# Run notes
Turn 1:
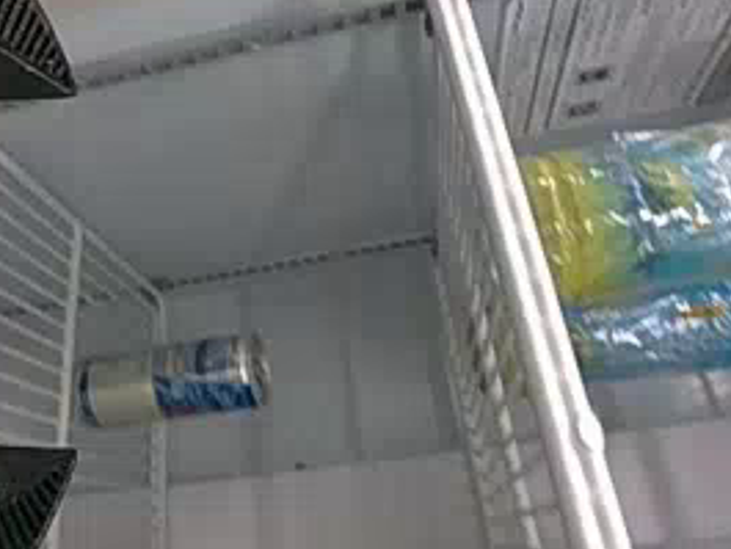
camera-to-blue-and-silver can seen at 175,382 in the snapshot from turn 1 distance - 38.9 centimeters
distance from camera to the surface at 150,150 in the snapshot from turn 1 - 39.1 centimeters
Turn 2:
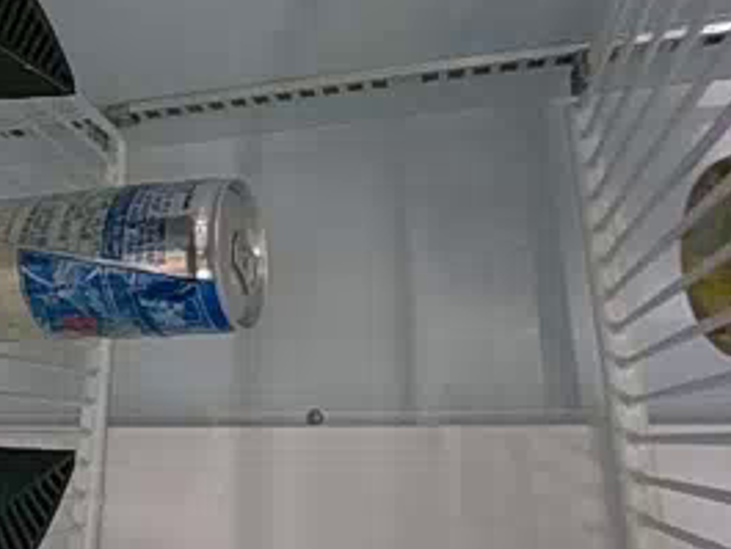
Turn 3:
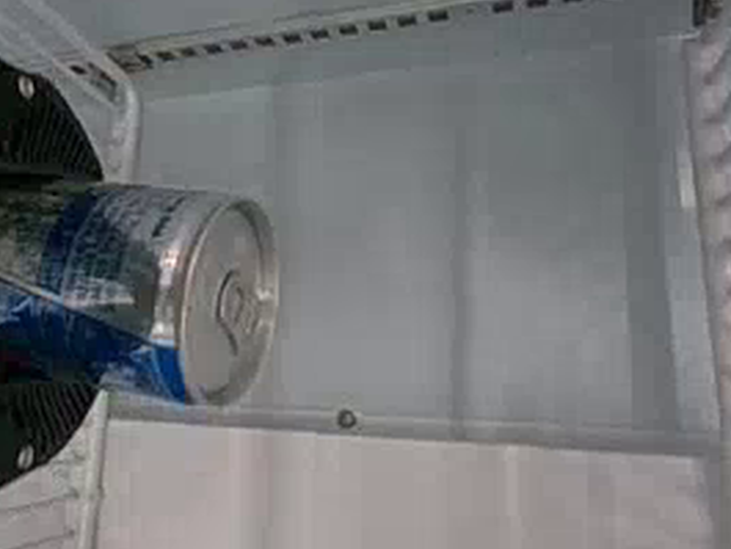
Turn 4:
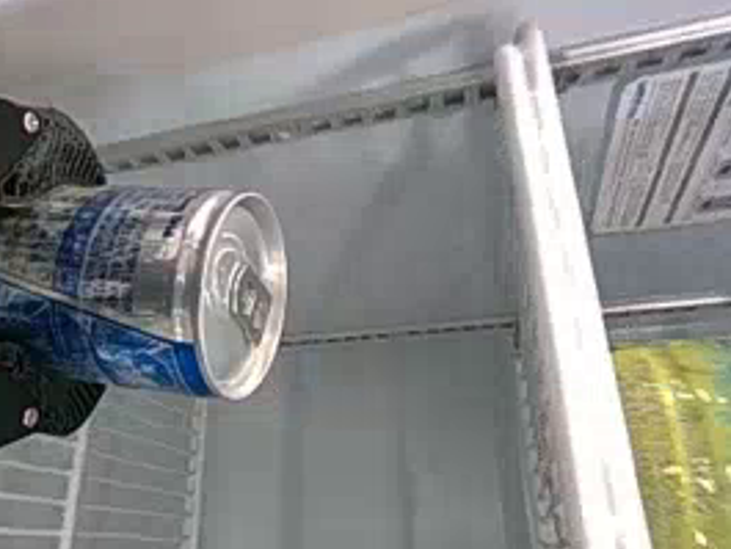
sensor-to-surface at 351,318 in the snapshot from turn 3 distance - 30.2 centimeters
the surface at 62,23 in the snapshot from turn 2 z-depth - 27.8 centimeters
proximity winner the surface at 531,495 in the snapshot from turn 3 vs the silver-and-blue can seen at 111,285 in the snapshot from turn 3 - the silver-and-blue can seen at 111,285 in the snapshot from turn 3
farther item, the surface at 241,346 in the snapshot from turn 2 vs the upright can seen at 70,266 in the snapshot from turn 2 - the surface at 241,346 in the snapshot from turn 2
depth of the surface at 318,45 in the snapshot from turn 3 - 30.0 centimeters
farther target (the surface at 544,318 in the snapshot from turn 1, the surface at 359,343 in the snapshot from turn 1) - the surface at 359,343 in the snapshot from turn 1
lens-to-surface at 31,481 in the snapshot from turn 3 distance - 28.1 centimeters
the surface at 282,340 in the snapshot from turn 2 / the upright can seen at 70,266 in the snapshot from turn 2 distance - 18.7 centimeters
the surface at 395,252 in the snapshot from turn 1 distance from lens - 58.4 centimeters
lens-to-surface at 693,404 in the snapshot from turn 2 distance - 31.5 centimeters
